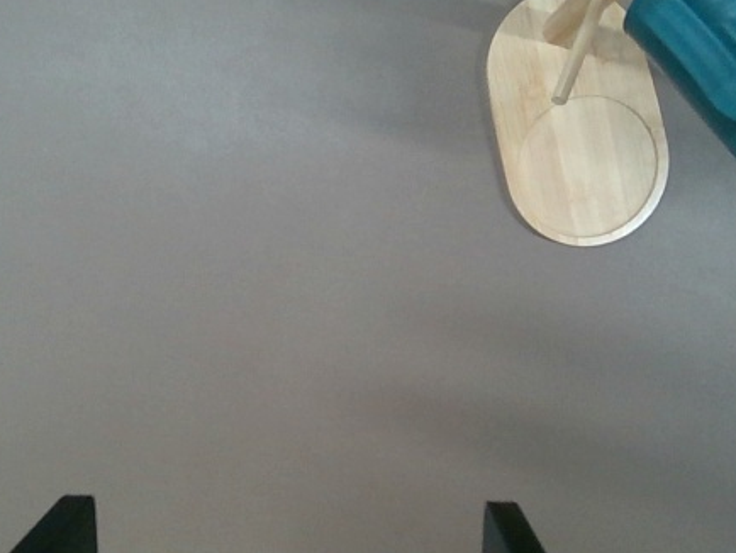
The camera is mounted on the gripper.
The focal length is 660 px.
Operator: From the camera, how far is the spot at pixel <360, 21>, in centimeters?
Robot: 57.2 centimeters.
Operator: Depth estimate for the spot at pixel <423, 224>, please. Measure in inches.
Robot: 23.3 inches.
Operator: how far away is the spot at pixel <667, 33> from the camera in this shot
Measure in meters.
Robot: 0.314 meters.
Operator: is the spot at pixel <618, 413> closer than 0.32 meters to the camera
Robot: Nope.
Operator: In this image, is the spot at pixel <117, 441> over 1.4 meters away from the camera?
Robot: Nope.
